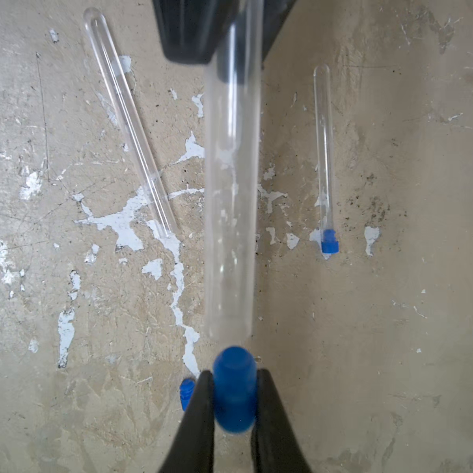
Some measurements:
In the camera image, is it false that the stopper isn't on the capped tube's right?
No
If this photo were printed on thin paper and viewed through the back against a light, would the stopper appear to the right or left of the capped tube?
Right
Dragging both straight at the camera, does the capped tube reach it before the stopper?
No
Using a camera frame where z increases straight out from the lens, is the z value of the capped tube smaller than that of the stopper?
No
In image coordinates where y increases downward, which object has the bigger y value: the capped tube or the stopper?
The stopper
